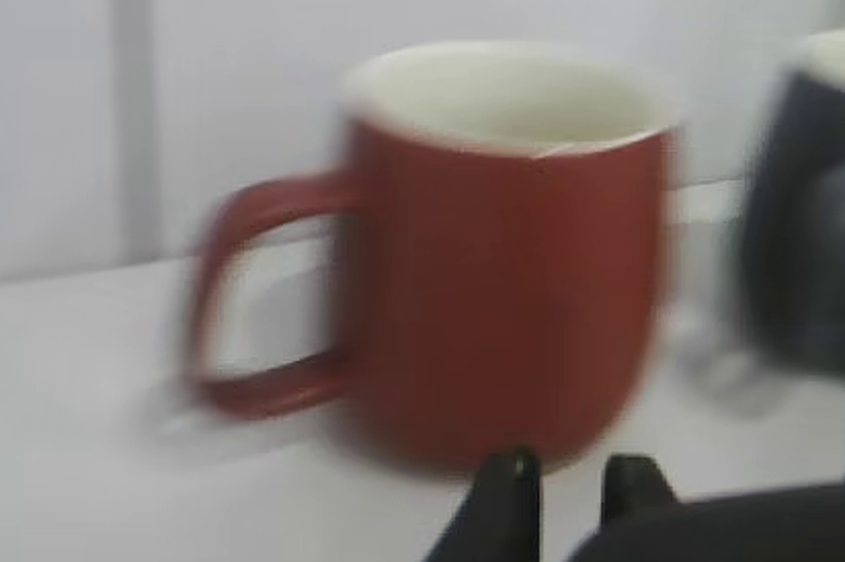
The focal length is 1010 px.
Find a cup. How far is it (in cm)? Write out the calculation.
Pixel: (497, 273)
Edge pixels: (227, 204), (660, 288)
Size in the image = sqrt((660 - 227)^2 + (288 - 204)^2) = 441 px
True size ≈ 10.0 cm
Depth = focal length * true size / size in the image = 1010 * 10.0 / 441 = 22.9 cm
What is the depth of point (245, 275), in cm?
31.8
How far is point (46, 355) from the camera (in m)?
0.271
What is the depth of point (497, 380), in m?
0.226
